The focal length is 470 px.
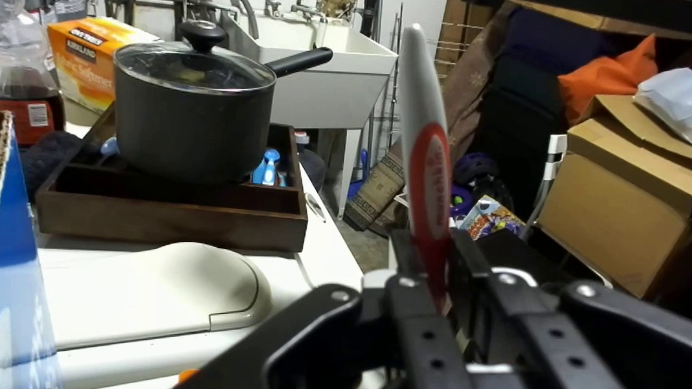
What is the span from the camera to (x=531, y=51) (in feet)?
6.98

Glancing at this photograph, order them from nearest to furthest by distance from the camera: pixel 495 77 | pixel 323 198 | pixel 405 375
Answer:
pixel 405 375 → pixel 495 77 → pixel 323 198

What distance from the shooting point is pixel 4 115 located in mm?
231

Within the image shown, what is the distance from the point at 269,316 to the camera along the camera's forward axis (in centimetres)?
49.2

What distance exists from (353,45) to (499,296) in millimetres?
2330

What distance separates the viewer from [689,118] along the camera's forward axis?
1482 millimetres

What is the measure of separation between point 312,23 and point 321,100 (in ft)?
1.58

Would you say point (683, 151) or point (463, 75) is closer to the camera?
point (683, 151)

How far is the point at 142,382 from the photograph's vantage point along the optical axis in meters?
0.40

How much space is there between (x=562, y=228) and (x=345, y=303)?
1.90m

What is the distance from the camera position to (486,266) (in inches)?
5.39

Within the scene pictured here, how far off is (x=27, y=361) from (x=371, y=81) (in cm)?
203.5

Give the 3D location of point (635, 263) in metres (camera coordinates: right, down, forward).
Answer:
(0.964, 0.231, 1.583)

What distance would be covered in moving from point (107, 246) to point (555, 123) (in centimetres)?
191.3

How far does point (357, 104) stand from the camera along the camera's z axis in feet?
7.21

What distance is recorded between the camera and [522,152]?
2199mm

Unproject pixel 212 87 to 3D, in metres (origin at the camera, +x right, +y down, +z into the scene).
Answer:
(-0.148, -0.119, 0.528)

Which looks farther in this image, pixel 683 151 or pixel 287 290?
pixel 683 151

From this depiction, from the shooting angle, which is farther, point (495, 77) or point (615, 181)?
point (495, 77)

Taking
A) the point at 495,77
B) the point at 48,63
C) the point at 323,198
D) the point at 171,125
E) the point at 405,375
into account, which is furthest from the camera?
the point at 323,198

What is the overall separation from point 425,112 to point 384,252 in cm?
228.7

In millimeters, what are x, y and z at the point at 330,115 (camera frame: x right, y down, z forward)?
(-70, -357, 2152)

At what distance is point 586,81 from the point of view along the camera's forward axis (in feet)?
5.99
